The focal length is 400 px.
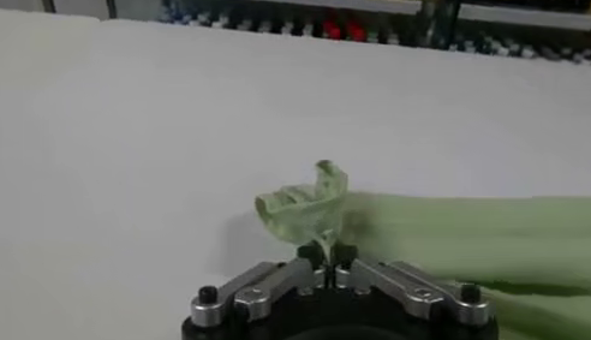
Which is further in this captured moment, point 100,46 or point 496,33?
point 496,33

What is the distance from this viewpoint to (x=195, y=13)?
1.380 meters

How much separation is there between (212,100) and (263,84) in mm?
65

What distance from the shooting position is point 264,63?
49.2 centimetres

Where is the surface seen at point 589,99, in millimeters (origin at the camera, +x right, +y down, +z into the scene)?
(361, -87, 473)

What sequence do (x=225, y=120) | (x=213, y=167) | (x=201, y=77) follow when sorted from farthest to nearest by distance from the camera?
1. (x=201, y=77)
2. (x=225, y=120)
3. (x=213, y=167)

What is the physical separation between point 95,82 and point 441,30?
1010mm

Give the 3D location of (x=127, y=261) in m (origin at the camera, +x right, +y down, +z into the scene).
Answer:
(-0.105, 0.057, 0.252)

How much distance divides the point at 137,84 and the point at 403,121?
0.941 ft

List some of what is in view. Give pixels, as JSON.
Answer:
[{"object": "green cloth", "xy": [310, 196]}]

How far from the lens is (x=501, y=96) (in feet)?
1.519

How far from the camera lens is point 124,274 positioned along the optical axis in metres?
0.245

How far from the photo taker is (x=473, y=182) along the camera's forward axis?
13.14 inches

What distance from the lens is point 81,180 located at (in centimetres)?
30.6

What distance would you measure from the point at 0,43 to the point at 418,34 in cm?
108.3

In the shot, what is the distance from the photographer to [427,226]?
29.0 centimetres

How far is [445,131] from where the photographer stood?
1.299ft

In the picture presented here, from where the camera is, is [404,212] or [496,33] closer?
[404,212]
